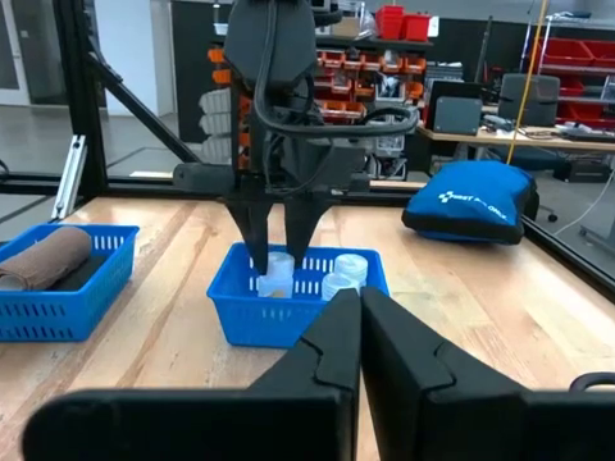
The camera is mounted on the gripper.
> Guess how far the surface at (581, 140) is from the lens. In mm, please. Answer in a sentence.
The surface at (581, 140) appears at a camera distance of 2200mm.
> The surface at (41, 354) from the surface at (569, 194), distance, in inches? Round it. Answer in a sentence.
The vector from the surface at (41, 354) to the surface at (569, 194) has a length of 159in.
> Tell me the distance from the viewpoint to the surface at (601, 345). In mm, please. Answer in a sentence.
Looking through the camera, the surface at (601, 345) is about 392mm away.
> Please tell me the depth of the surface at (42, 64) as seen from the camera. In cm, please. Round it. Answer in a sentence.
The distance between the lens and the surface at (42, 64) is 419cm.
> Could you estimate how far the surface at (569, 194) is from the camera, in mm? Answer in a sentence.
The surface at (569, 194) is at a depth of 3510mm.
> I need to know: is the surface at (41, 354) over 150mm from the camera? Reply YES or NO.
YES
